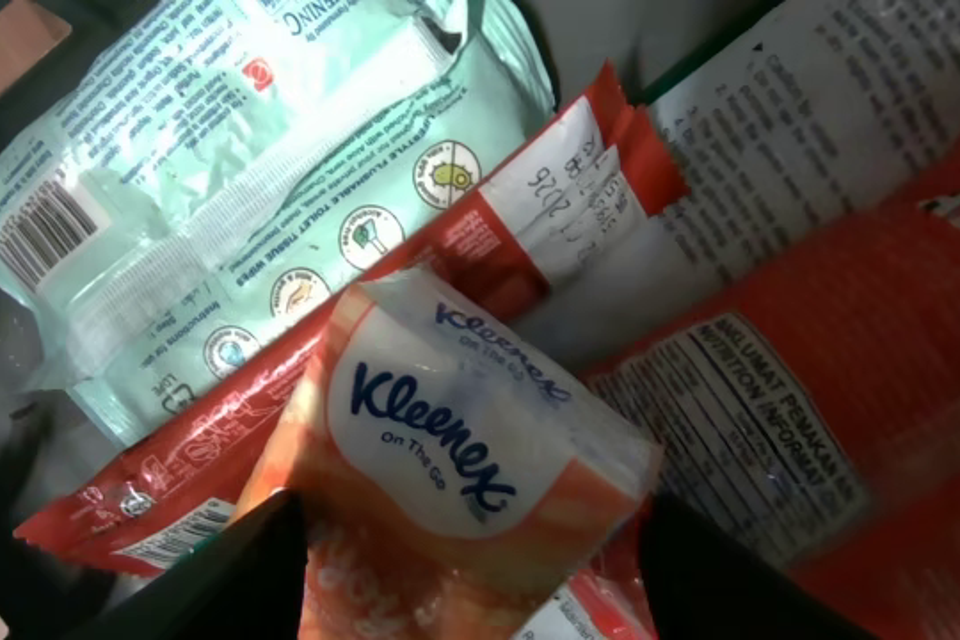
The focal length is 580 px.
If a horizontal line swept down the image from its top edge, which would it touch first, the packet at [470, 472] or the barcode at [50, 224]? The barcode
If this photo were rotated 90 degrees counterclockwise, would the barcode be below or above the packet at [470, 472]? Below
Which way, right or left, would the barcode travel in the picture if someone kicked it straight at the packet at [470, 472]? Right
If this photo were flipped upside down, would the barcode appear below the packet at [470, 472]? Yes
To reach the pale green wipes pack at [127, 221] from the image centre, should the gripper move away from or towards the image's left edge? Towards
